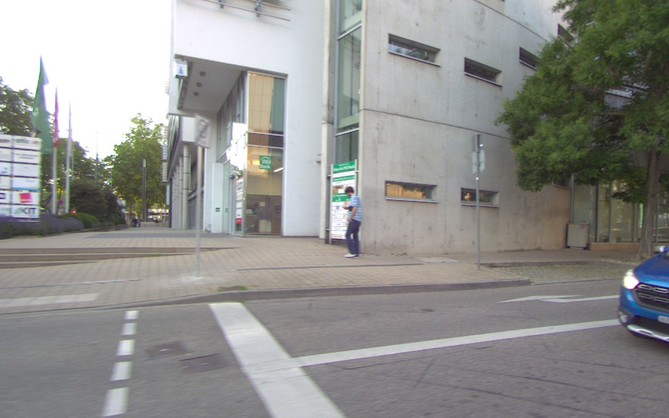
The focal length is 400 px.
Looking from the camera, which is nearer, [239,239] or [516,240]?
[239,239]

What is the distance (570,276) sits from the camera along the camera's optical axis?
10889mm

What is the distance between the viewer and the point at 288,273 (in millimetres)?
8920

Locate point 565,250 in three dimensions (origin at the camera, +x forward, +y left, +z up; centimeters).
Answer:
(1686, -974, -168)

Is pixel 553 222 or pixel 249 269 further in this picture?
pixel 553 222

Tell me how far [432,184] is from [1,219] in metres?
15.1

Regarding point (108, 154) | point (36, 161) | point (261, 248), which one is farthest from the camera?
point (108, 154)

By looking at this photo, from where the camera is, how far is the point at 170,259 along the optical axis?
10.3m

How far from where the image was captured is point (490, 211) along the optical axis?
14.8 meters

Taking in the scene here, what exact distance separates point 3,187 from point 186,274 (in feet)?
37.1

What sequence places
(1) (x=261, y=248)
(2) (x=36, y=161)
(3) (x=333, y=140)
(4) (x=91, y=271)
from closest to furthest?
(4) (x=91, y=271) → (1) (x=261, y=248) → (3) (x=333, y=140) → (2) (x=36, y=161)

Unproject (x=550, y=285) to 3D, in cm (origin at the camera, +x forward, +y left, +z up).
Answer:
(953, -516, -177)

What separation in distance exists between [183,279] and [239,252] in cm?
304

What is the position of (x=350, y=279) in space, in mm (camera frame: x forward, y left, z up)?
(8574, -346, -1442)

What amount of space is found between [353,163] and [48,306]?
27.4 ft

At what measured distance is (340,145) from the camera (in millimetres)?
14284

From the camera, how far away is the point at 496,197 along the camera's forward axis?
15041mm

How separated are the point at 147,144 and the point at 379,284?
80670 mm

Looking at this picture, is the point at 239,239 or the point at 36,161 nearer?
the point at 239,239

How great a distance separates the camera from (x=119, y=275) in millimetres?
8637

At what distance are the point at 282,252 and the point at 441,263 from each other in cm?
444

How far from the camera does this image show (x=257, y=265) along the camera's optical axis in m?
9.69

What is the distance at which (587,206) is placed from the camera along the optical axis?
18.5m
